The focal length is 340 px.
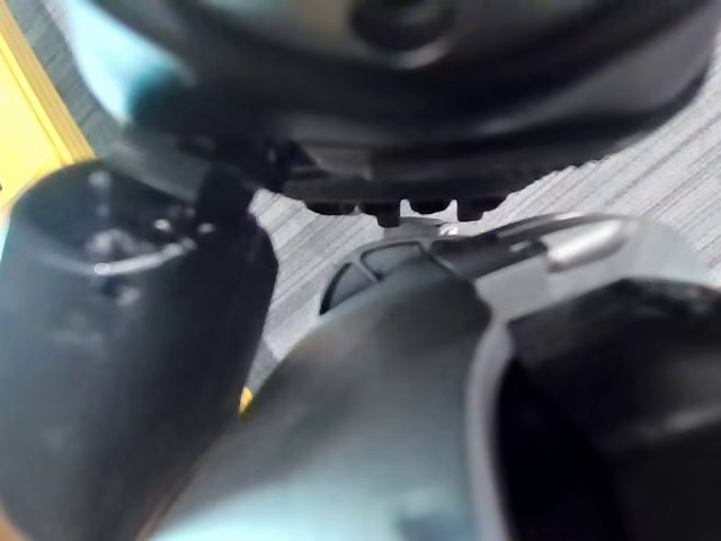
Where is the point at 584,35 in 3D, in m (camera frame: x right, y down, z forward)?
(0.043, -0.048, 0.068)

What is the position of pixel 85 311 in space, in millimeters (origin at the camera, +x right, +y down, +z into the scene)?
(-63, 8, 76)

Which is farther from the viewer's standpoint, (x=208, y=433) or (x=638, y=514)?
(x=208, y=433)

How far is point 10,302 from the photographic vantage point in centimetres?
7.5

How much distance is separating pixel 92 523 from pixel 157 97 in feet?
0.328

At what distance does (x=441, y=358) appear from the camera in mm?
80

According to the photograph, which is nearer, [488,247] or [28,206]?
[28,206]

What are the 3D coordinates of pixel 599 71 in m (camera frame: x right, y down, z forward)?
(0.050, -0.045, 0.075)

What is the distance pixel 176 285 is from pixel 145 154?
3.1 cm

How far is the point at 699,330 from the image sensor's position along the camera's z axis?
0.066 m

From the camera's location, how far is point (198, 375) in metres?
0.089

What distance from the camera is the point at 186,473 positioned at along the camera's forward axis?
9.2 cm

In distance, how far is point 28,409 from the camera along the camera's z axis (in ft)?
0.247

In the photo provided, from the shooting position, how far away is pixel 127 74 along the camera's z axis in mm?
72

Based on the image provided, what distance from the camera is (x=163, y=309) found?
8.0cm

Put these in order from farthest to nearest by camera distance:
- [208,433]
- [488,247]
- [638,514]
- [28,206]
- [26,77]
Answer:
1. [26,77]
2. [488,247]
3. [208,433]
4. [28,206]
5. [638,514]

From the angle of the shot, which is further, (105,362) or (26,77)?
(26,77)

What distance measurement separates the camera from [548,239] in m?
0.143

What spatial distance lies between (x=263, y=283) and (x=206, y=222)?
2.5cm

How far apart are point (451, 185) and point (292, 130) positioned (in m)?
0.059

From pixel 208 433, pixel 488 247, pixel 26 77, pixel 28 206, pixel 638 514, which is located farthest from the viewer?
pixel 26 77

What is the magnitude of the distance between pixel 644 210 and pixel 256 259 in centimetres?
65.8

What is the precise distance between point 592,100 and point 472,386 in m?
0.071
